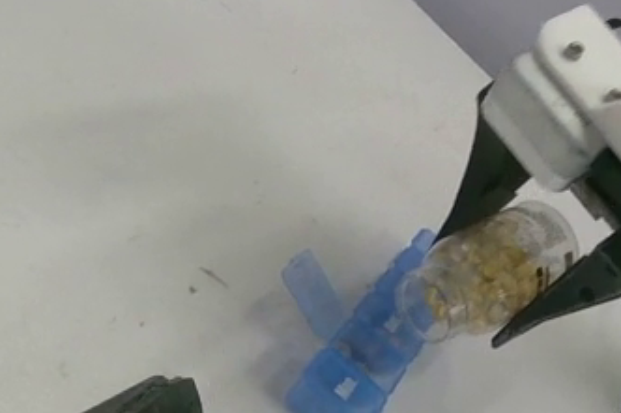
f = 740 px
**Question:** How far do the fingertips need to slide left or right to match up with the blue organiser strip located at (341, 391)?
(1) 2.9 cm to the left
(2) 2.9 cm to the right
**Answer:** 1

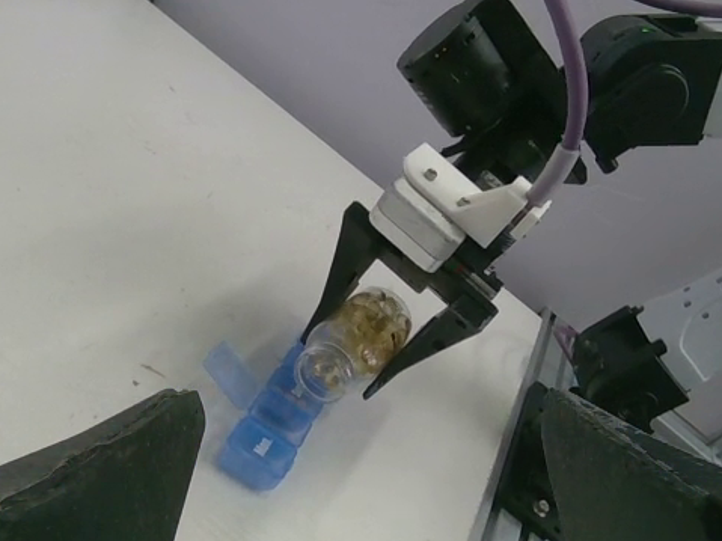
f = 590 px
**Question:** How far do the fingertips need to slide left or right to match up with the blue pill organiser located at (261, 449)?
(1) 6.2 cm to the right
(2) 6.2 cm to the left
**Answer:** 2

